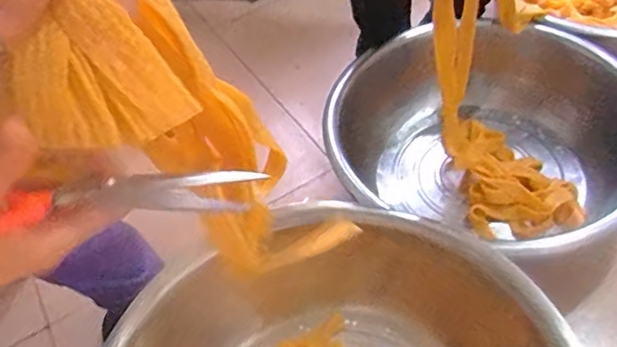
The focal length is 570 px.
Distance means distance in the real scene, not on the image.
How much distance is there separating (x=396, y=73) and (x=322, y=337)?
539mm

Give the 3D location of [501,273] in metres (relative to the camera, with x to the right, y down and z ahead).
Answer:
(0.257, 0.134, 0.752)

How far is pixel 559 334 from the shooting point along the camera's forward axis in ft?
2.28

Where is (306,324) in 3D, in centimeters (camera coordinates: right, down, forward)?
(-0.3, 24.3, 91.7)

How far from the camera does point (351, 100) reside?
3.705 feet

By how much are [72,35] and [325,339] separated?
70.5 cm

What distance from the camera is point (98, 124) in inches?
11.64

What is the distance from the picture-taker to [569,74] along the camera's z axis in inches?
41.51

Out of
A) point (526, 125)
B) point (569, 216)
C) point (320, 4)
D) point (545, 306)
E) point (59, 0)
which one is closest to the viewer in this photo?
point (59, 0)

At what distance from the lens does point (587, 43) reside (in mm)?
1023

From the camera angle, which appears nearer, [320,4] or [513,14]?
[513,14]

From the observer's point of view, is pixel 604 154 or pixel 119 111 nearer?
pixel 119 111

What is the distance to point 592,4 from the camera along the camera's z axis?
3.908 ft

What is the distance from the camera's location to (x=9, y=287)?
96.3 centimetres

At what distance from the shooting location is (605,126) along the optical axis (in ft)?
3.38

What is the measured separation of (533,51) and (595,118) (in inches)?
6.76

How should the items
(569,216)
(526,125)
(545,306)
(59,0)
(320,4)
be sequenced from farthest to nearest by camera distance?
(320,4), (526,125), (569,216), (545,306), (59,0)

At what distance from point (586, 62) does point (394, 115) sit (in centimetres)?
36.3

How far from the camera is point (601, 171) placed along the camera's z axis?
3.406 ft

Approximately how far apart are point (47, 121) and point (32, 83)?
0.80 inches

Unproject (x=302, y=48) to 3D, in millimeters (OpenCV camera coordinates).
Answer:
(-15, -326, 1480)

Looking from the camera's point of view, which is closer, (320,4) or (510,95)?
(510,95)

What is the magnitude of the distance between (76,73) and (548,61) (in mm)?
984
